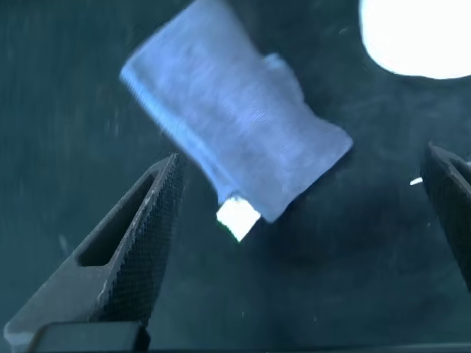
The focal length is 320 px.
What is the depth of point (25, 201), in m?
0.23
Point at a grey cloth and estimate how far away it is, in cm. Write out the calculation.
Pixel: (218, 93)
Edges: (162, 28), (303, 190)
Apparent span = √((303 − 162)² + (190 − 28)²) = 215 px
Physical span ≈ 13.1 cm
Depth = focal length × physical span ÷ apparent span = 320 × 13.1 ÷ 215 = 19.5 cm
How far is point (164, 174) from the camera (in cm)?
10.7
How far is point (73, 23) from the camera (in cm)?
21.2
